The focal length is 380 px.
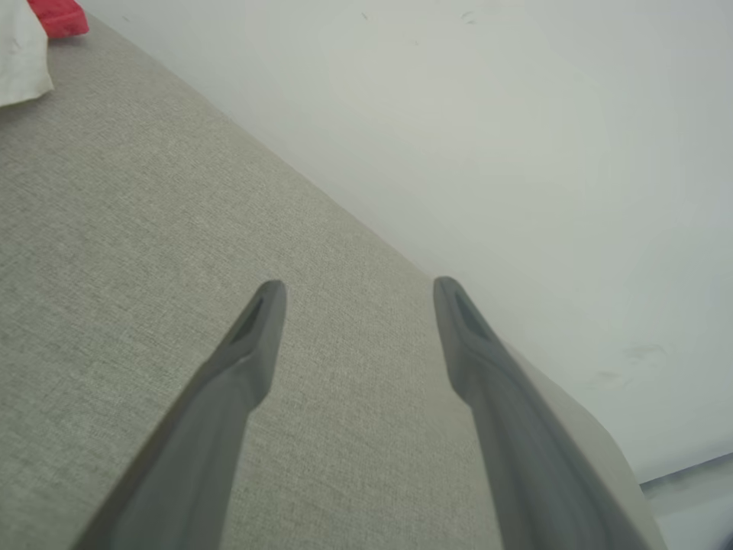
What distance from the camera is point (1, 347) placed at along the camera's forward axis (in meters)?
0.158

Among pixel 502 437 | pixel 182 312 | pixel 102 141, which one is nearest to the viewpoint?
pixel 502 437

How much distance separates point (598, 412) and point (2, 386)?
110.0 centimetres

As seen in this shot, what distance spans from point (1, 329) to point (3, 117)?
5.83 inches

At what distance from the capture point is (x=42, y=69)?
0.230 meters

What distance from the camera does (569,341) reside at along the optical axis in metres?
0.794

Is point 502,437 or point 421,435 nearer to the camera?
point 502,437

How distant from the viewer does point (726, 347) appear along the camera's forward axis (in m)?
0.764

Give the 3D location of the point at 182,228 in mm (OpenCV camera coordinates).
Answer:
(-129, -33, 260)

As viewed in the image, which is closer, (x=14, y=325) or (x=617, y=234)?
(x=14, y=325)

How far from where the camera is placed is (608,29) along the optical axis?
47.7 cm

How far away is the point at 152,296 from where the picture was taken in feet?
0.705

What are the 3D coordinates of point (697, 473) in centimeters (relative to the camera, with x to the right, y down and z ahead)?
(95.5, 57.5, 102.3)

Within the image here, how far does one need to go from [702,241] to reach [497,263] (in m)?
0.363

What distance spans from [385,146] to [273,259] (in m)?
0.371

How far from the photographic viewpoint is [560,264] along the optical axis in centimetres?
69.0

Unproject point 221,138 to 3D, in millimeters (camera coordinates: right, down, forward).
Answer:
(-147, -138, 373)

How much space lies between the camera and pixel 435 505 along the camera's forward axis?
0.264 m

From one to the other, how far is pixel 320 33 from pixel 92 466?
1.841 feet

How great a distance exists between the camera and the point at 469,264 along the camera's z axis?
71.0 cm

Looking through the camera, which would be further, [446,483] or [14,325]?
[446,483]

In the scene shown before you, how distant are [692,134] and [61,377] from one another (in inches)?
30.89

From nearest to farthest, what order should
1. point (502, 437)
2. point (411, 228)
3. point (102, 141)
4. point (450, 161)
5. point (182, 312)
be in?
point (502, 437), point (182, 312), point (102, 141), point (450, 161), point (411, 228)
